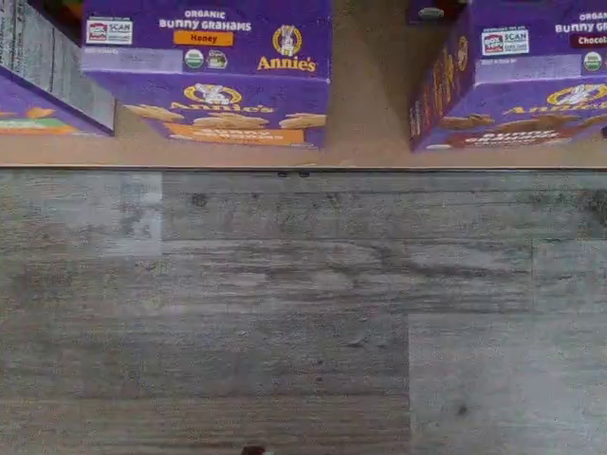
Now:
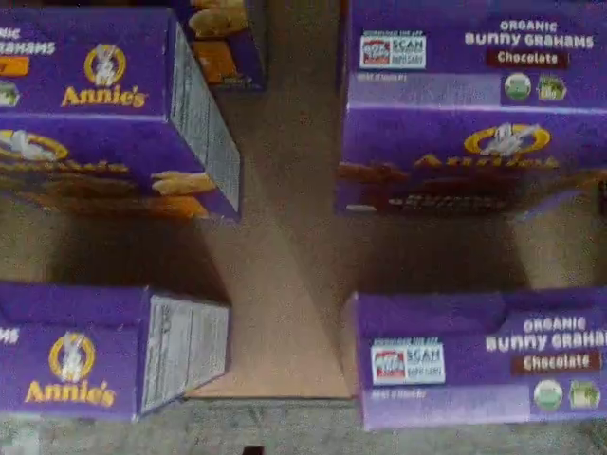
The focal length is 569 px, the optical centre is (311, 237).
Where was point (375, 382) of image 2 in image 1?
[483, 56]
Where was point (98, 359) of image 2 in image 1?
[303, 43]
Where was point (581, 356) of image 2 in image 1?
out of view
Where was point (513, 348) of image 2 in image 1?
[572, 32]
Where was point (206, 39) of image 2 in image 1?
out of view
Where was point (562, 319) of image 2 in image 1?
[604, 14]
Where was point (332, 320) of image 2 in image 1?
[402, 109]
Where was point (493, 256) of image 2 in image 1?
hidden
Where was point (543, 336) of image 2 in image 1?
[592, 25]
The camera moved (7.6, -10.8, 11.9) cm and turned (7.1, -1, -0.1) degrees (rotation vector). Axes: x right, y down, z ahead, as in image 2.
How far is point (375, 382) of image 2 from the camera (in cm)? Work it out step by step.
In image 1: (483, 56)
Lens distortion: small
Without the rotation = (483, 56) rotated by (-7.1, 1, 0.1) degrees = (489, 131)
Shift in y = 131 − 382 = -251 px
Pixels from centre = 131 − 237 = -106 px
Depth = (focal length × move down − pixels from centre × move ahead) / shift = (569 × (-10.8) − (-106) × 11.9) / (-251) = (-6145.2 − (-1261.4)) / (-251) = -4883.8 / (-251) = 19.5 cm
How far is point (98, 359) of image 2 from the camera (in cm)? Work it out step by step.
In image 1: (303, 43)
Lens distortion: small
Without the rotation = (303, 43) rotated by (-7.1, 1, 0.1) degrees = (313, 119)
Shift in y = 119 − 359 = -240 px
Pixels from centre = 119 − 237 = -118 px
Depth = (focal length × move down − pixels from centre × move ahead) / shift = (569 × (-10.8) − (-118) × 11.9) / (-240) = (-6145.2 − (-1404.2)) / (-240) = -4741 / (-240) = 19.8 cm
